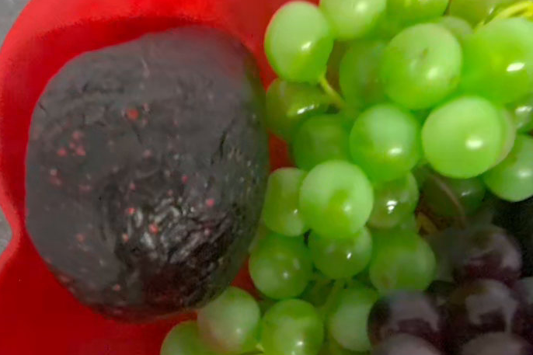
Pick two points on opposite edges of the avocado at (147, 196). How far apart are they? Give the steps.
True size ≈ 6.5 cm
Edges: (147, 35), (147, 320)
Apparent size = 320 - 35 = 285 px
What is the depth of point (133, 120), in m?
0.107
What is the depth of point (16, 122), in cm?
14.3
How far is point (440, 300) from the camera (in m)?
0.146
